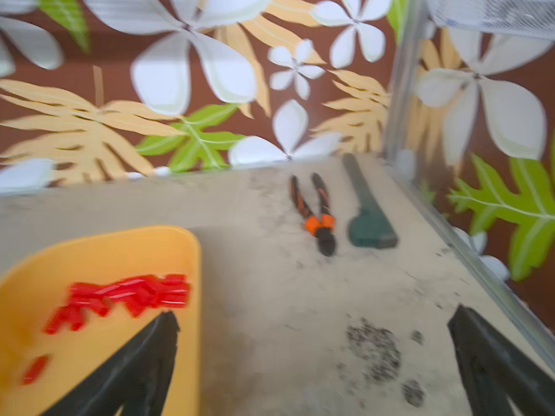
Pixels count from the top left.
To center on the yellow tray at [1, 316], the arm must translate left.
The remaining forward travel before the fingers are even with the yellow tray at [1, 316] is 8.9 cm.
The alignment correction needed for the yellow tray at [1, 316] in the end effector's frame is 25.4 cm to the left and 11.5 cm down.
